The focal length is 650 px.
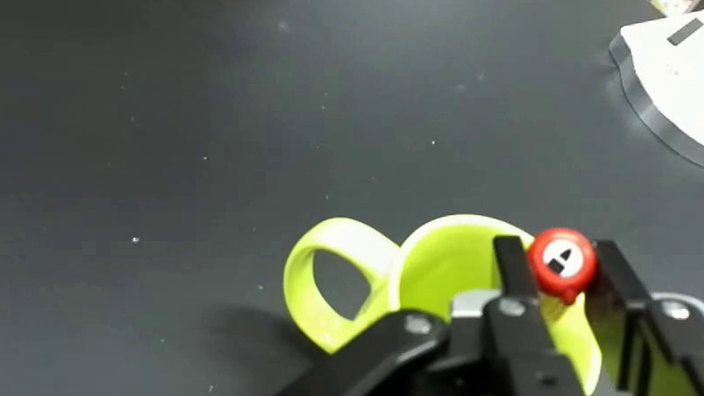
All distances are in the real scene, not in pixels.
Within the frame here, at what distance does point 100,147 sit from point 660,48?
48.1 cm

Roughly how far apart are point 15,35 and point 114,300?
163 millimetres

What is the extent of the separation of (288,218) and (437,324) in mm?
234

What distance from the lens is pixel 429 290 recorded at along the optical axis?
10.88 inches

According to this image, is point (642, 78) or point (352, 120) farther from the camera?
point (642, 78)

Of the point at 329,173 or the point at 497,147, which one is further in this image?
the point at 497,147

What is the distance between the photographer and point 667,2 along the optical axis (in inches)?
55.07

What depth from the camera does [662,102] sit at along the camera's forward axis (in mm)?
517

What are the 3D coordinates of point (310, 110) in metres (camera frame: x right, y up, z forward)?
(-0.024, 0.053, 0.403)

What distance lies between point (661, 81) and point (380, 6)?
25.2 cm

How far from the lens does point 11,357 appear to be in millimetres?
268

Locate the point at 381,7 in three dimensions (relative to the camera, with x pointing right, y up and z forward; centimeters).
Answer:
(2.3, 14.3, 49.5)

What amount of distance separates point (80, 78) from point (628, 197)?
35.7 centimetres

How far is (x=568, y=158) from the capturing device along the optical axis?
458 mm

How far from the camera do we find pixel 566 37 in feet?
1.848

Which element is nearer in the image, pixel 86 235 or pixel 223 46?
pixel 86 235

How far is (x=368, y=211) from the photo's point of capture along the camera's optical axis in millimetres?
368

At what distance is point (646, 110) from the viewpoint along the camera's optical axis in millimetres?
518

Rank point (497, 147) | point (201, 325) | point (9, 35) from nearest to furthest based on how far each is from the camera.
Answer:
1. point (201, 325)
2. point (9, 35)
3. point (497, 147)

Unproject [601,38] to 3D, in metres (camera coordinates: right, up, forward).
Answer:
(0.232, 0.149, 0.586)

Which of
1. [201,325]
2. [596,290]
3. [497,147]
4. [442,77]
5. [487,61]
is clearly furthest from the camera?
[487,61]

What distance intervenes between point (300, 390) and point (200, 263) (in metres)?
0.222

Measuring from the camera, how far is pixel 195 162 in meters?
0.352
